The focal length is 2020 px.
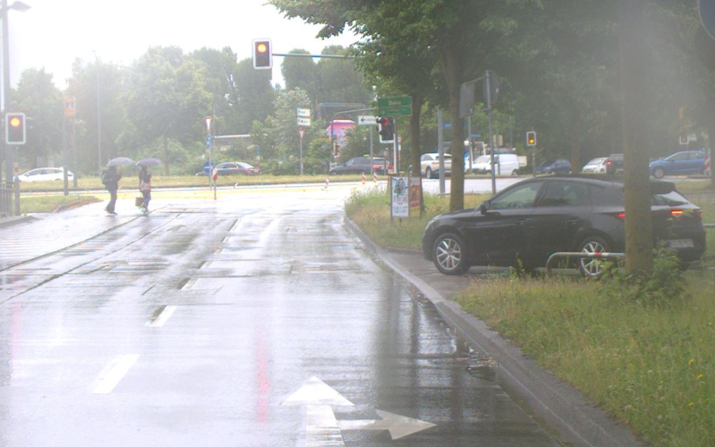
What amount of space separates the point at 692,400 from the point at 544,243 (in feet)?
8.60

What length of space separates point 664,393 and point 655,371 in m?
1.41

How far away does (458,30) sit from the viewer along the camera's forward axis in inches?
1448

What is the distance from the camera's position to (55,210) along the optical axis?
64653 millimetres

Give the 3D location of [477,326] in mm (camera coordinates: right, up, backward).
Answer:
(1189, -1019, -20058)

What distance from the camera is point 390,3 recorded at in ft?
124

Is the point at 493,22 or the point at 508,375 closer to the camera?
the point at 508,375

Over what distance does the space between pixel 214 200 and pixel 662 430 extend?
68361 mm

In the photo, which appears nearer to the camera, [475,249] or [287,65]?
[475,249]

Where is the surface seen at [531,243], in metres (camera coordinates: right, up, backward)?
(1.17, -0.13, -13.67)

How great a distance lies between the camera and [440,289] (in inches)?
1042

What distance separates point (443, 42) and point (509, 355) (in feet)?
67.1

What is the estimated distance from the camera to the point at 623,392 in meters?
12.5

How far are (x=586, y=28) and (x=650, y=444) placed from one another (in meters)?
25.7

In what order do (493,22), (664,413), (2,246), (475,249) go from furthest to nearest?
(2,246) > (493,22) > (475,249) > (664,413)

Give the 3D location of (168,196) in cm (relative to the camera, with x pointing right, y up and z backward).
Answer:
(-739, 103, -7872)

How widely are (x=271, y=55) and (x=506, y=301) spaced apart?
147 ft

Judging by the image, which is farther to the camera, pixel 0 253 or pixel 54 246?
pixel 54 246

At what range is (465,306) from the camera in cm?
2229

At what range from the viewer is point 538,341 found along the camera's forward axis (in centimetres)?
1664

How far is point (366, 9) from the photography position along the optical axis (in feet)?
127

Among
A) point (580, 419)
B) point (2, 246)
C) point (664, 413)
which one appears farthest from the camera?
point (2, 246)

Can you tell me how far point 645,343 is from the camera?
1492 centimetres
